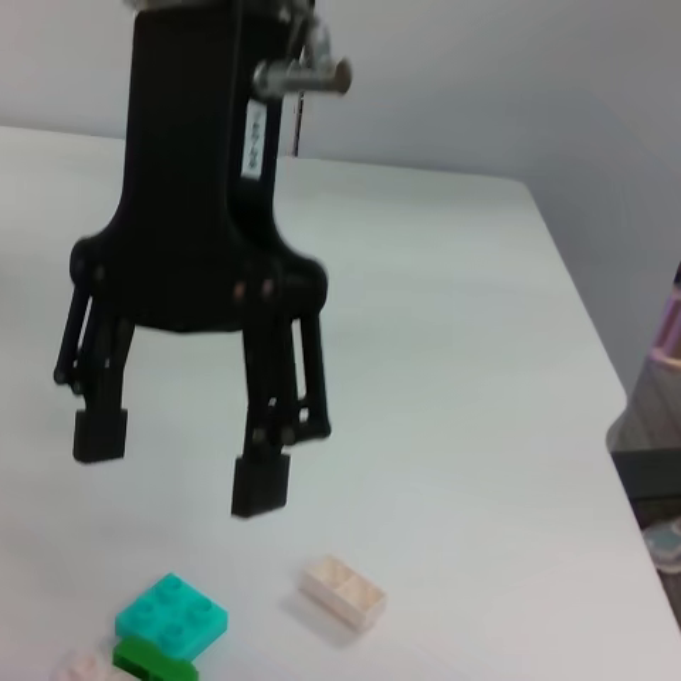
What is the depth value of the small pale block at x=342, y=589? Give it in centimeters.
Answer:
34.1 centimeters
What is the depth value of the teal block at x=172, y=616? Give it in centimeters.
Answer:
32.7 centimeters
What is the depth value of the green block at x=139, y=659? Give it in centimeters.
Answer:
30.4 centimeters
What width must the gripper clear to close on the small pale block at x=342, y=589? Give it in centimeters.
Answer:
1.8 centimeters
